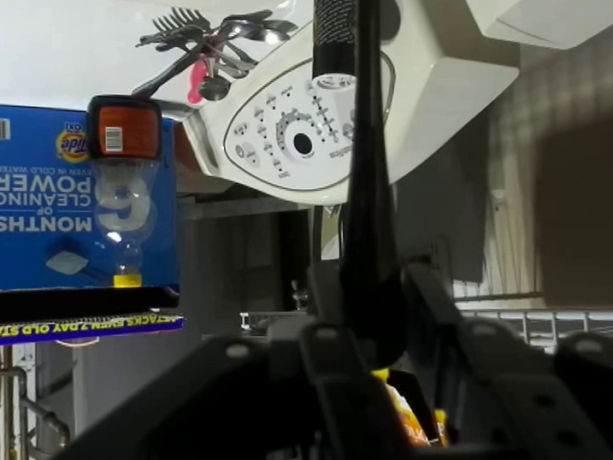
(1) Quick check: how far is the surface at <149, 208> from the blue detergent box located at <70, 195>? (in centimeters) Round it. Format: JSON
Solution: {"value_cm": 11}
(2) depth of the surface at <91, 90>
(in centimeters) Round it. Format: JSON
Solution: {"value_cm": 79}
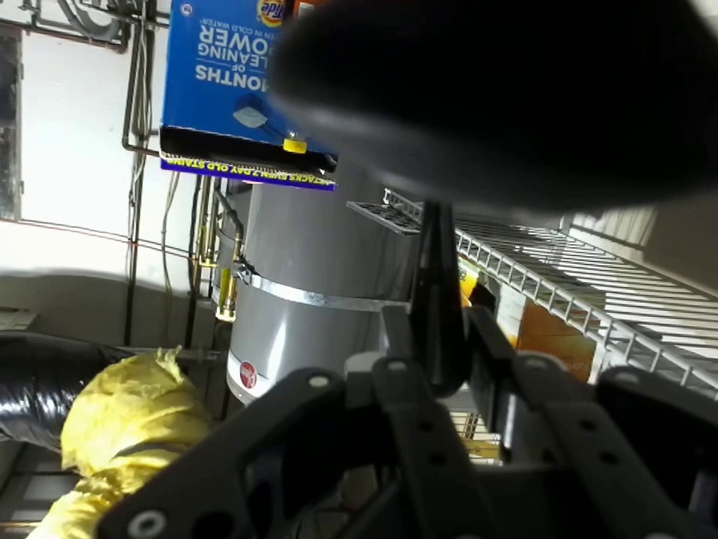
(3) Quick check: how far is the surface at <74, 64> from the slender upright shaft located at <440, 284>? (in centimeters) Round it. Format: JSON
Solution: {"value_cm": 248}
(4) depth of the slender upright shaft located at <440, 284>
(in centimeters) Round it. Format: JSON
Solution: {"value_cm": 16}
